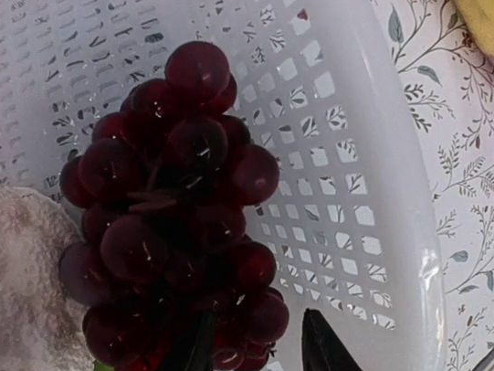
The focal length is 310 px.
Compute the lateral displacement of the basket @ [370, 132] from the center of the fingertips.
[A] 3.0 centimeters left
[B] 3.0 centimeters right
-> [B] 3.0 centimeters right
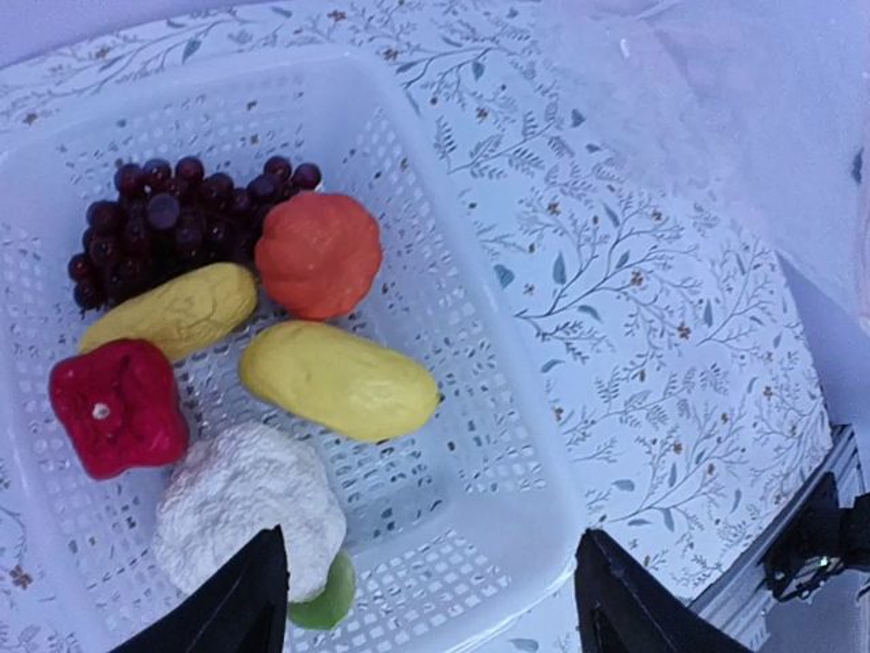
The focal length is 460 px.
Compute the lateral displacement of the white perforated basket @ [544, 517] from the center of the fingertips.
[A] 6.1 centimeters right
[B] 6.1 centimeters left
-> [A] 6.1 centimeters right
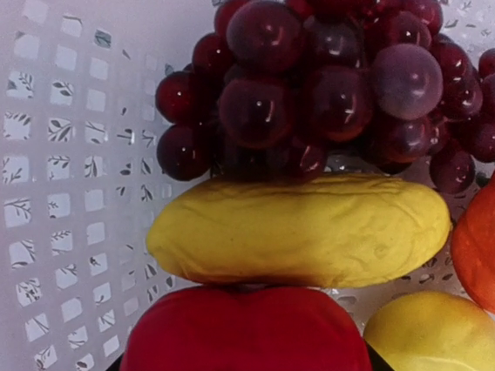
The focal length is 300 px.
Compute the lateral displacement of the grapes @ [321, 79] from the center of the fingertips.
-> 1.8 centimeters right
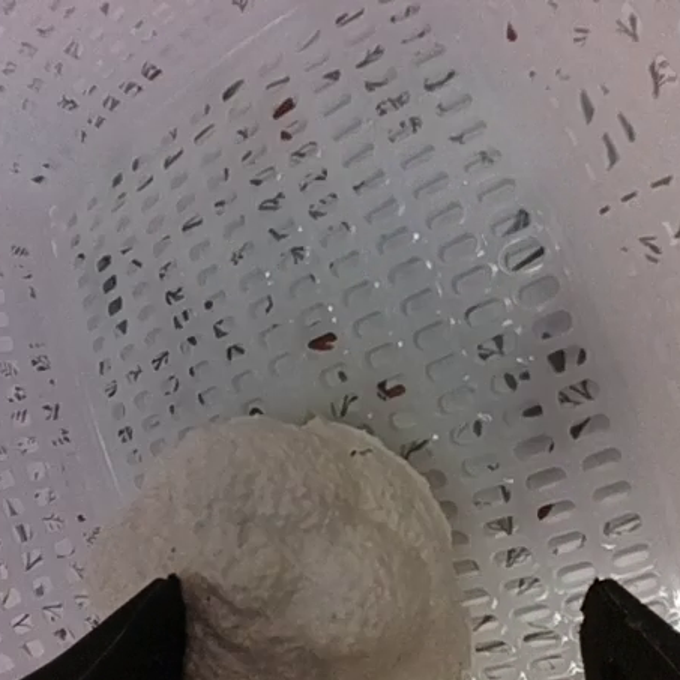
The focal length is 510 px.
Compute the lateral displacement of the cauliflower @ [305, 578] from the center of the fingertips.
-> 1.6 centimeters left
